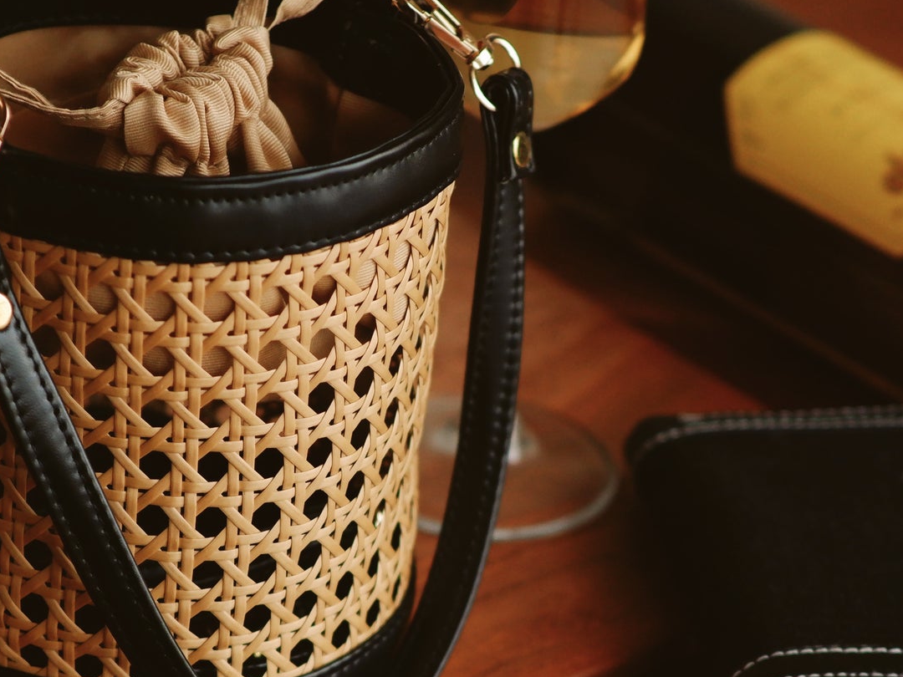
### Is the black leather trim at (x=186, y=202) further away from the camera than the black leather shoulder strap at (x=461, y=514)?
Nope.

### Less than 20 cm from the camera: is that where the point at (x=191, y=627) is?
Nope.

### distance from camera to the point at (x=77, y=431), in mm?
572 mm.

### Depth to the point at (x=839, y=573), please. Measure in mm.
677 mm.

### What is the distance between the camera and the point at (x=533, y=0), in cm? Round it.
70 cm.

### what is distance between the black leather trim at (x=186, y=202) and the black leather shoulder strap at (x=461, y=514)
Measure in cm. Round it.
15 cm.

